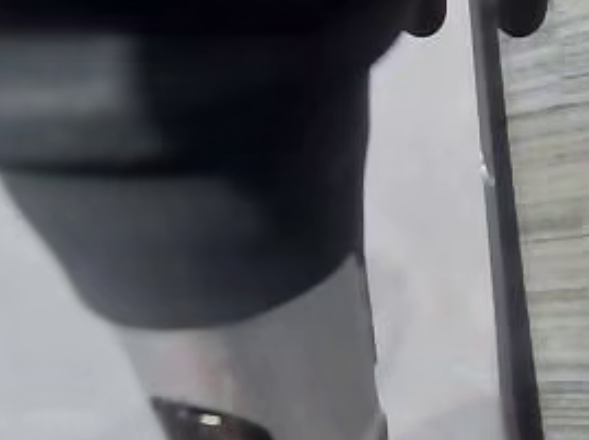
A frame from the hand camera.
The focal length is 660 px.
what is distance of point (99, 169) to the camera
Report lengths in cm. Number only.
5
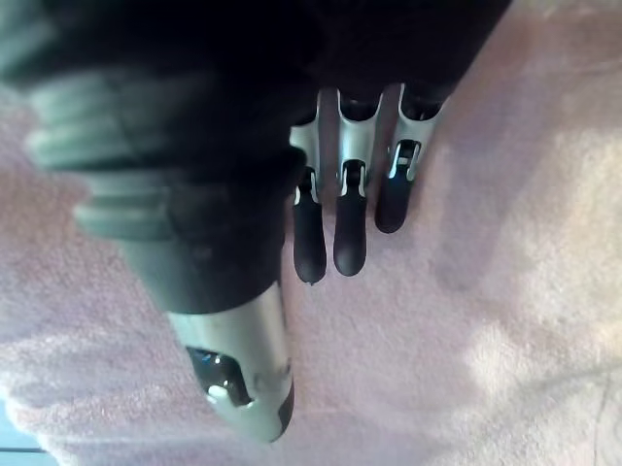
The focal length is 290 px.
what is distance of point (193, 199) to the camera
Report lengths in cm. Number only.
5
